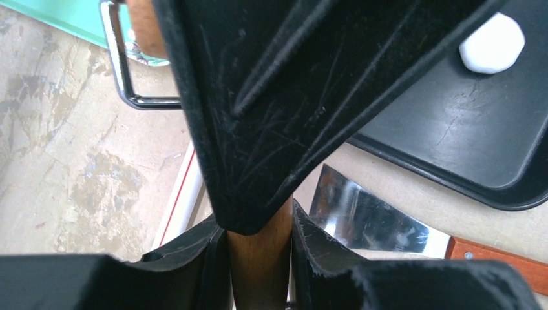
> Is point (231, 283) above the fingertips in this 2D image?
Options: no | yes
no
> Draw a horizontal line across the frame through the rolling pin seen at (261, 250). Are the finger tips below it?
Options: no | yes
no
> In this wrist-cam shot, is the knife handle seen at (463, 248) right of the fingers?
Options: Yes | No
Yes
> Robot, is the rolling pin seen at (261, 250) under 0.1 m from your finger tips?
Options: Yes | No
Yes
